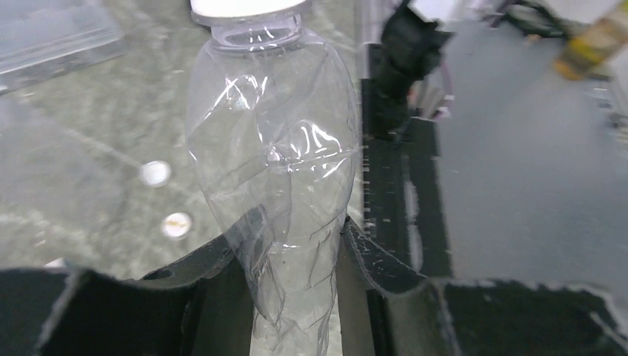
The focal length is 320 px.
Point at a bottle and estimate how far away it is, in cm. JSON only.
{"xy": [592, 47], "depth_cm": 61.6}
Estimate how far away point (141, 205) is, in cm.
37.7
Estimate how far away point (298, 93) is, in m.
0.09
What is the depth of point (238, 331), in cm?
9.7
